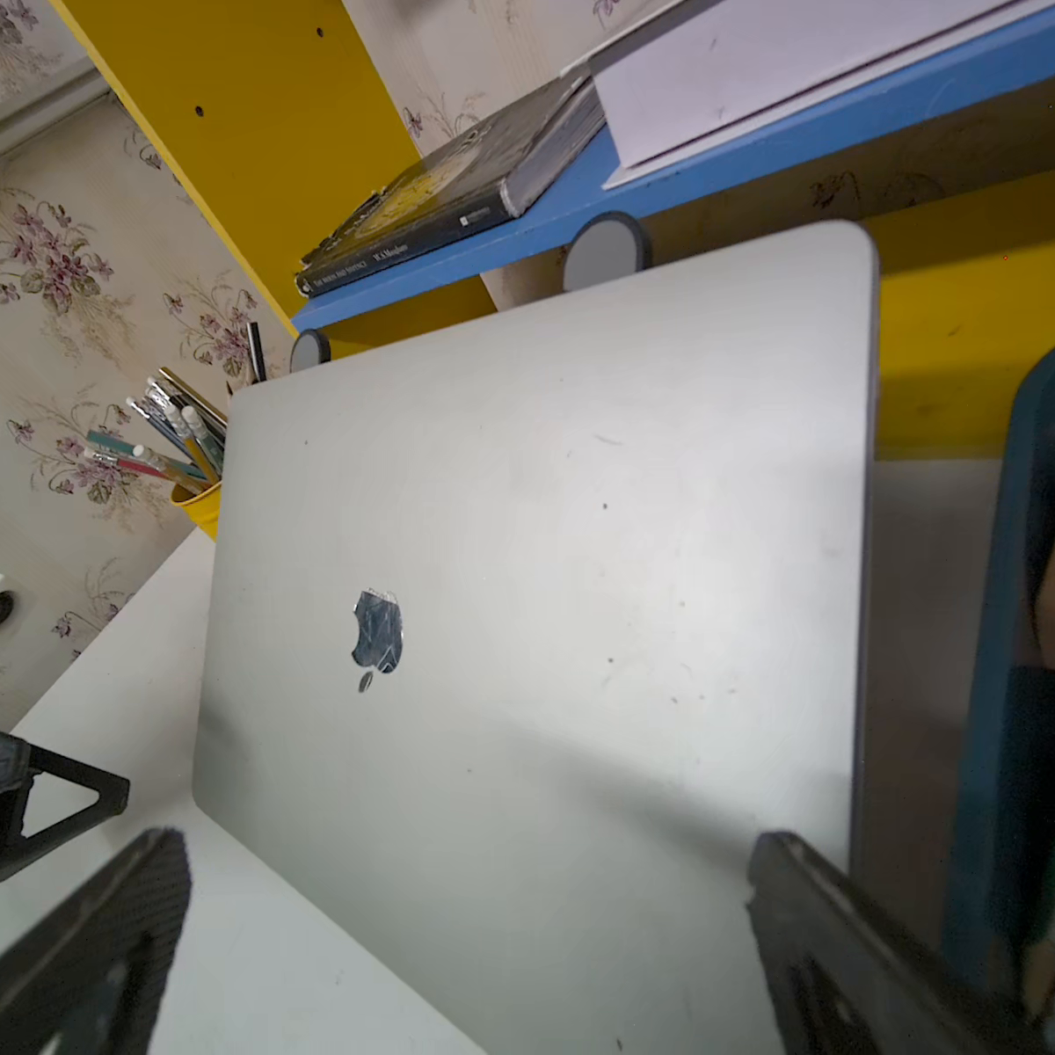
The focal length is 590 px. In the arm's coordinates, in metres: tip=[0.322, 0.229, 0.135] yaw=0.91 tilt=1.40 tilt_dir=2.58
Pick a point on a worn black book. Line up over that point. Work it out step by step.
Worn black book: pixel (488, 173)
Going straight down, the gripper lands at: (646, 1022)
Gap right in the picture ≈ 0.036 m, ignoring height (the point only appears left of the landing spot because of the viewpoint)
Gap up in the picture ≈ 0.299 m
Picture right, in the arm's axes = (cos(yaw), sin(yaw)) = (cos(0.91), sin(0.91)) = (0.614, 0.790)
Picture up, in the arm's axes = (-sin(yaw), cos(yaw)) = (-0.790, 0.614)
Move = gap right × picture right + gap up × picture up = 0.036 × (0.614, 0.790) + 0.299 × (-0.790, 0.614) = (-0.214, 0.212) m
Target = tip + move = (0.322, 0.229) + (-0.214, 0.212) = (0.108, 0.441) m
Distance to move = √((-0.214)² + 0.212²) = 0.301 m
Already lined up (within 0.02 m)? 0.301 ≥ 0.02, so no
